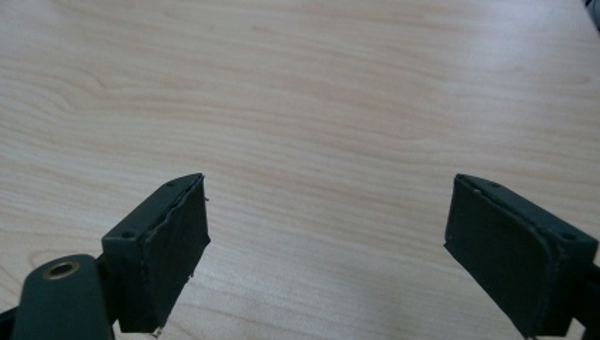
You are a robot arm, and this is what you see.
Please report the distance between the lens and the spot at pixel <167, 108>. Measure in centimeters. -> 19.9cm
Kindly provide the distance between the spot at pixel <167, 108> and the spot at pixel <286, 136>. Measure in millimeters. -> 83mm
